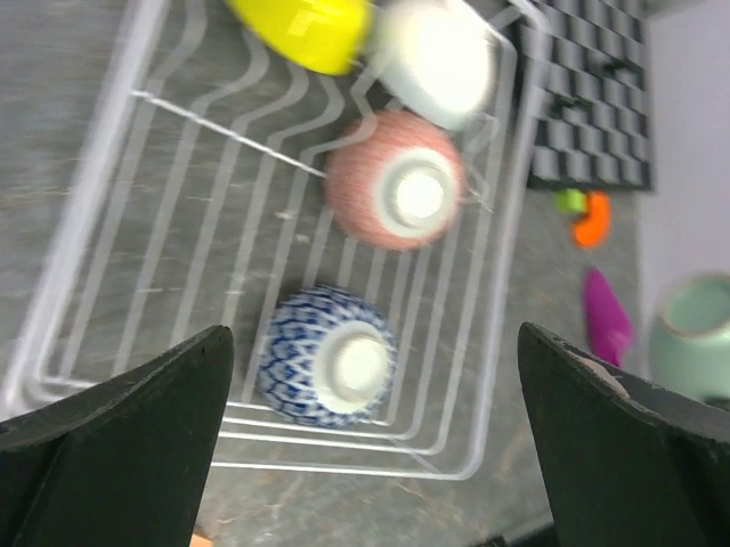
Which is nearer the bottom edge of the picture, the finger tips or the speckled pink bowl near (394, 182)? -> The finger tips are closer to the bottom edge than the speckled pink bowl near (394, 182).
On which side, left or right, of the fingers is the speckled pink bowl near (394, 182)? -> The speckled pink bowl near (394, 182)? right.
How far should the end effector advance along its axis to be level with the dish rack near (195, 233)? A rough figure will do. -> Around 18 cm to go.
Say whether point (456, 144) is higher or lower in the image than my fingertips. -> Point (456, 144) is higher in the image.
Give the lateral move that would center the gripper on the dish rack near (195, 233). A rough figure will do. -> Around 13 cm to the left.
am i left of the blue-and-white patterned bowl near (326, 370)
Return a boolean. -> false
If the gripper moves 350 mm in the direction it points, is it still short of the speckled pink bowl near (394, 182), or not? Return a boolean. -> false
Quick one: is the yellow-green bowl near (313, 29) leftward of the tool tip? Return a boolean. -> true
